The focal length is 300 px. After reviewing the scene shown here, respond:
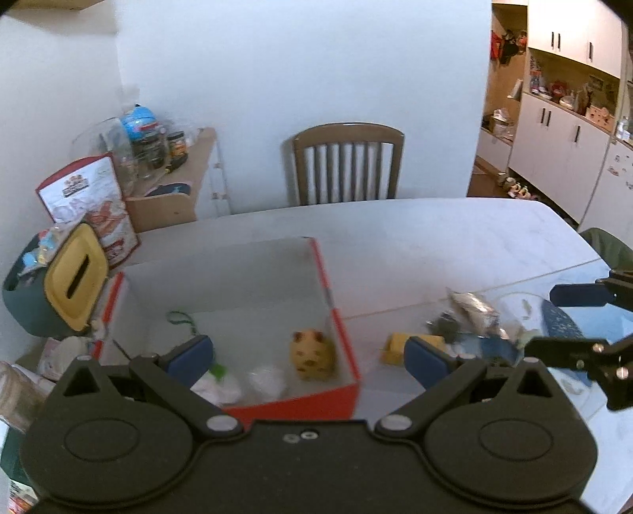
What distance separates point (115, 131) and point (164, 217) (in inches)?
13.32

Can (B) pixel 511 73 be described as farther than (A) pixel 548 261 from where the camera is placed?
Yes

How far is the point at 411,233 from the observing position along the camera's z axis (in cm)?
55.6

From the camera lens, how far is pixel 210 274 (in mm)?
387

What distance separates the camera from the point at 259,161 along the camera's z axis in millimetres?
1169

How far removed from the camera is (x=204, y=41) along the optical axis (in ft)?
2.575

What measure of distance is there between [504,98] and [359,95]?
7.391 feet

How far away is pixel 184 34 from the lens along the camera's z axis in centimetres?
74.2

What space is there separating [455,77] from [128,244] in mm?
1406

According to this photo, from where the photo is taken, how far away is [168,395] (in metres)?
0.070

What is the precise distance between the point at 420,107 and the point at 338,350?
1.230 m

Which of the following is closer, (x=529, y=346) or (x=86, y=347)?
(x=529, y=346)

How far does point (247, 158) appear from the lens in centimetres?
115.0

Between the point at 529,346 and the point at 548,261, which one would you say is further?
the point at 548,261

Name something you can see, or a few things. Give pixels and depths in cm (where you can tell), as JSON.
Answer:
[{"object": "yellow lid", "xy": [59, 292], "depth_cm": 32.4}, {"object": "silver packet", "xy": [472, 306], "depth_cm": 36.4}, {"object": "wooden chair", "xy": [348, 166], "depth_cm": 118.0}, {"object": "cord", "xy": [182, 318]}, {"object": "yellow plush toy", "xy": [313, 353], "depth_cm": 29.9}, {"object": "snack bag", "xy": [90, 197], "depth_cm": 42.0}]

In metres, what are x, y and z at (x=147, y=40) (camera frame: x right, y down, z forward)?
(-0.602, -0.848, 0.713)

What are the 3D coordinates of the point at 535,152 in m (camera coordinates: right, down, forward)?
(1.919, -1.001, 1.828)

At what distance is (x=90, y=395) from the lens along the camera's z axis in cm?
5.8
